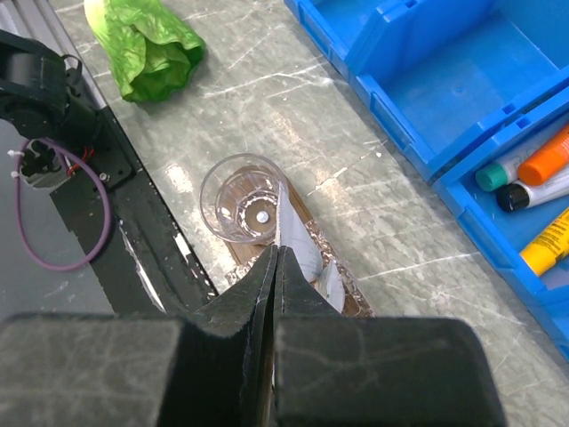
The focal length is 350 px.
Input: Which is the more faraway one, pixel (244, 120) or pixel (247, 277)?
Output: pixel (244, 120)
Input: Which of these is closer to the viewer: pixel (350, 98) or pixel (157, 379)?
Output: pixel (157, 379)
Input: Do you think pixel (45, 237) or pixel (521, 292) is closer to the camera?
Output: pixel (521, 292)
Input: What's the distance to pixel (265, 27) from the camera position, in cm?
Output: 48.7
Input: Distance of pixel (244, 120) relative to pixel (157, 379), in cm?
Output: 45.4
